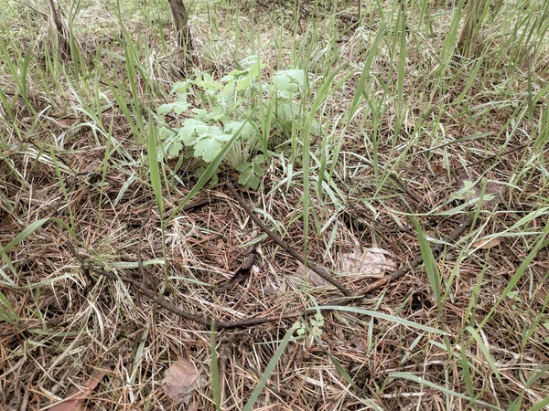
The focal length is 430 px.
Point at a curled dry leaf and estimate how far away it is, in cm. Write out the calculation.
Position in the image: (354, 266)
Edge pixels: (296, 276), (393, 261)
Apparent size = sqrt((393 - 296)^2 + (276 - 261)^2) = 98 px
Real size: about 14.8 cm
Distance = focal length * real size / apparent size = 430 * 14.8 / 98 = 64.9 cm
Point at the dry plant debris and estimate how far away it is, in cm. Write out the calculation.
Position in the image: (182, 381)
Edge pixels: (171, 397), (193, 364)
Apparent size = sqrt((193 - 171)^2 + (397 - 364)^2) = 40 px
Real size: about 4.9 cm
Distance = focal length * real size / apparent size = 430 * 4.9 / 40 = 52.7 cm
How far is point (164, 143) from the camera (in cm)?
71.1
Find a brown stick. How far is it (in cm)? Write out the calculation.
Position in the image: (281, 316)
Edge pixels: (83, 264), (473, 220)
Apparent size = sqrt((473 - 83)^2 + (264 - 220)^2) = 392 px
Real size: about 56.8 cm
Distance = focal length * real size / apparent size = 430 * 56.8 / 392 = 62.3 cm
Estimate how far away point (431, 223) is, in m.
0.694
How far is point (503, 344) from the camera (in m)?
0.561
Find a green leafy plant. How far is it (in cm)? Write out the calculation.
Position in the image: (233, 116)
Edge pixels: (162, 138), (301, 92)
Apparent size = sqrt((301 - 162)^2 + (138 - 92)^2) = 146 px
Real size: about 25.4 cm
Distance = focal length * real size / apparent size = 430 * 25.4 / 146 = 74.8 cm
